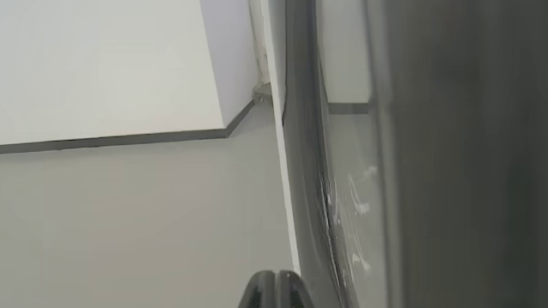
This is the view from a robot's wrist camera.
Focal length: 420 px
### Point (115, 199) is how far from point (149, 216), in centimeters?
around 23.0 cm

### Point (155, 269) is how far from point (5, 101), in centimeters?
around 138.4 cm

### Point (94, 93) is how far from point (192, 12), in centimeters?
around 54.6 cm

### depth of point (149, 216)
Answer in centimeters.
around 131.5 cm

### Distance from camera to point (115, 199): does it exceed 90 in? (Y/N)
N

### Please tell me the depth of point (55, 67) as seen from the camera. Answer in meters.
around 1.805 m

